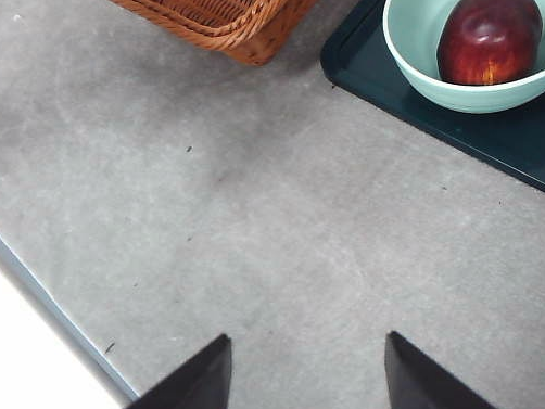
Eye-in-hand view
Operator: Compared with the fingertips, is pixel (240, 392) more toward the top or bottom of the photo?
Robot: bottom
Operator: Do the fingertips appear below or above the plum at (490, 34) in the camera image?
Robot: below
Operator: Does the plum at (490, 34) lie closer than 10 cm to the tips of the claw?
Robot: no
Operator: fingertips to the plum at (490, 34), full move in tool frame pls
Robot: right: 10.2 cm, up: 7.6 cm, forward: 19.1 cm
